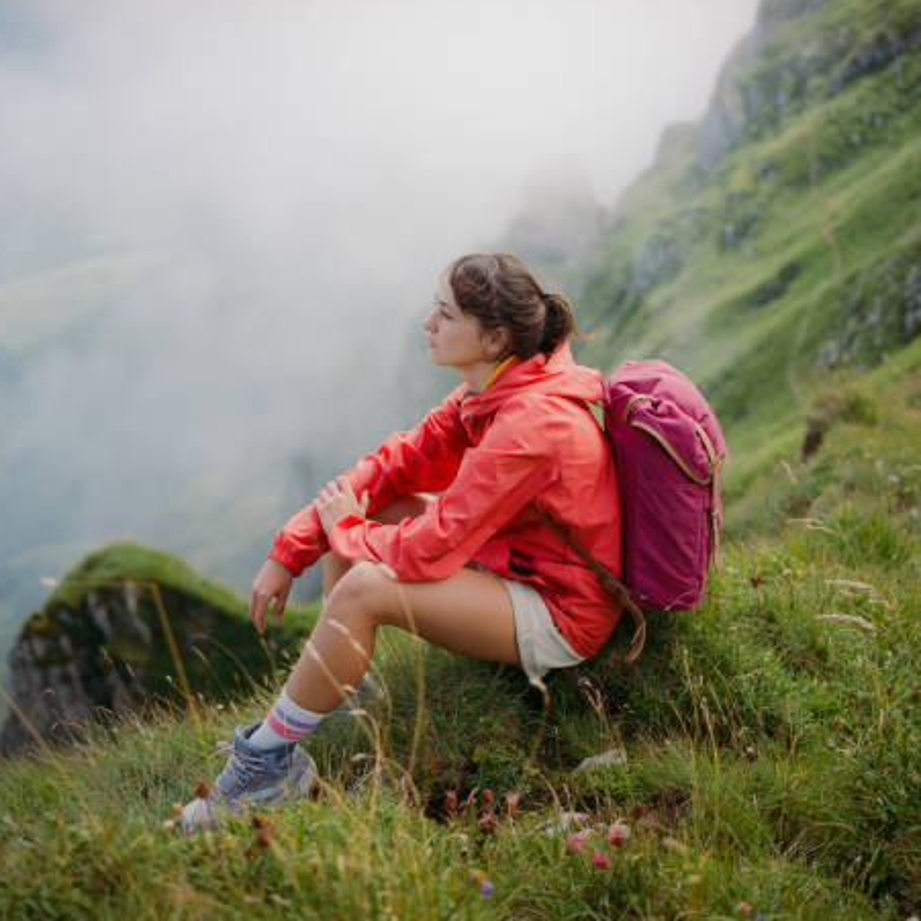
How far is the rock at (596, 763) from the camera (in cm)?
391.0
